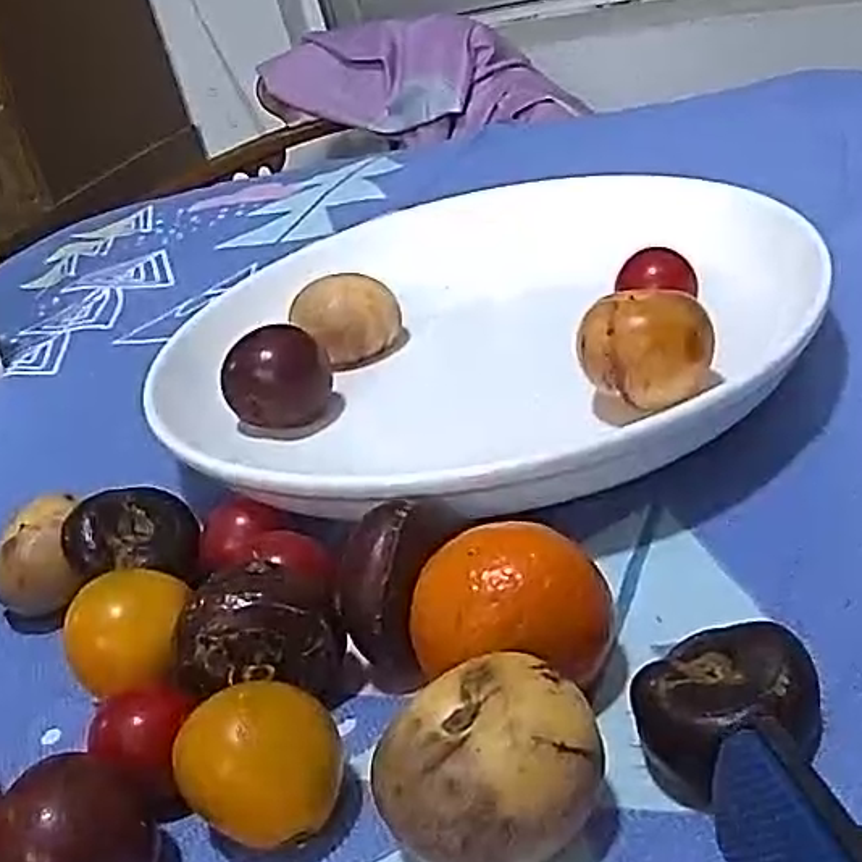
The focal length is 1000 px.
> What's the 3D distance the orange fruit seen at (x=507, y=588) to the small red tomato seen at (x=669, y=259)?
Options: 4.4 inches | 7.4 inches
7.4 inches
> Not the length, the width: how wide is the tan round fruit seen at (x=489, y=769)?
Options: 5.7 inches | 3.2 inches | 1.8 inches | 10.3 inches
1.8 inches
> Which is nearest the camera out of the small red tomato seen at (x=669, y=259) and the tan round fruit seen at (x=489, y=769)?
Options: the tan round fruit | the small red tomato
the tan round fruit
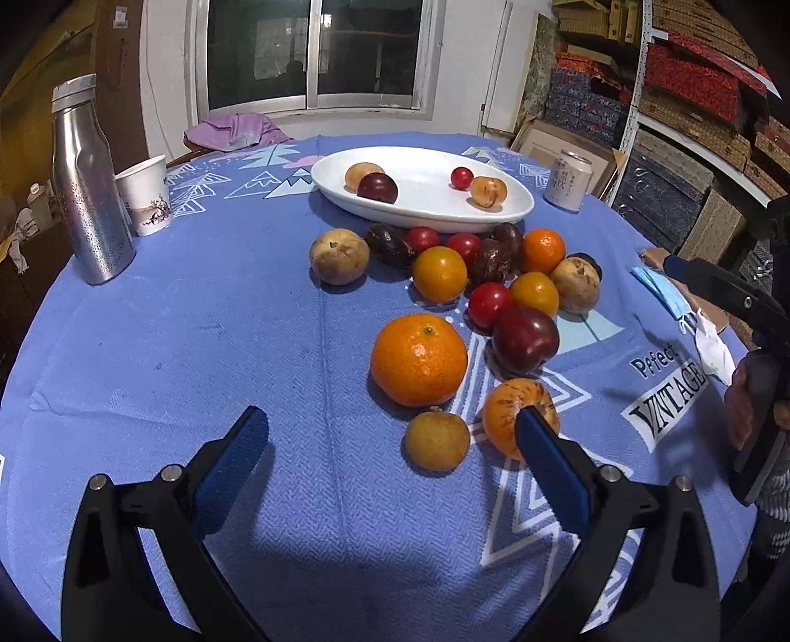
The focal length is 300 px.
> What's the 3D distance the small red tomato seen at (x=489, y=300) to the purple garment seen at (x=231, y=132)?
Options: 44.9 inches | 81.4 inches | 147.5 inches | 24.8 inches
44.9 inches
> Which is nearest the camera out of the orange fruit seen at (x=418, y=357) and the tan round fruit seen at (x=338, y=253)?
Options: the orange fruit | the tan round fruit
the orange fruit
